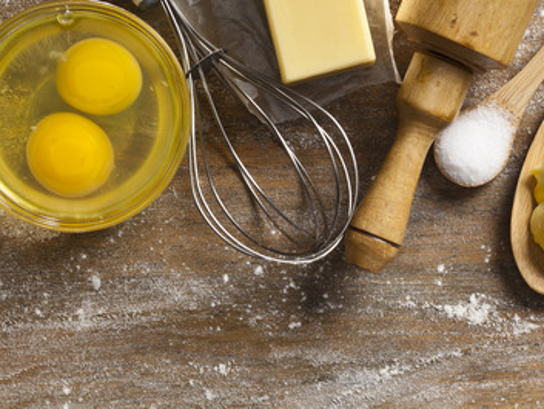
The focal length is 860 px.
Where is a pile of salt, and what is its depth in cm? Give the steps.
Position in the image: (475, 145)
Edges: (447, 178), (506, 111)
Span in pixels = sqrt((506 - 447)**2 + (178 - 111)**2) = 89 px
Actual span ~ 3.7 cm
Depth = focal length * actual span / span in pixels = 860 * 3.7 / 89 = 35.8 cm
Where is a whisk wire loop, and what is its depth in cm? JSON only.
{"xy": [261, 199], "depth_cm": 36.4}
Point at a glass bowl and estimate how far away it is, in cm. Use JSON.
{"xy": [34, 96], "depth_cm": 34.0}
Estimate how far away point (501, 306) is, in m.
0.37
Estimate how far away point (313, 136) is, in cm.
36.4
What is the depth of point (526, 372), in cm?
37.2
